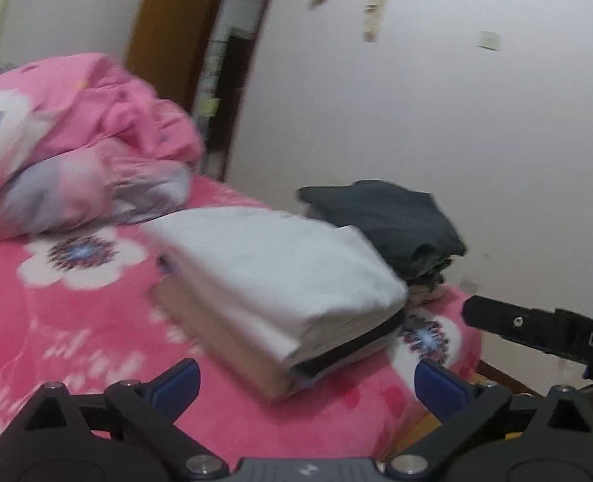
Okay, the surface at [566, 144] versus the surface at [253, 478]: which one's closer to the camera?
Answer:
The surface at [253, 478]
Okay, the surface at [8, 293] versus the surface at [133, 377]: which one's closer to the camera?
Answer:
The surface at [133, 377]
Okay, the surface at [284, 270] versus the surface at [454, 207]: which one's closer to the camera?
Answer:
The surface at [284, 270]
Any idea how far the surface at [566, 144] is from the surface at [253, 478] in cm? Round it.
Answer:
153 centimetres
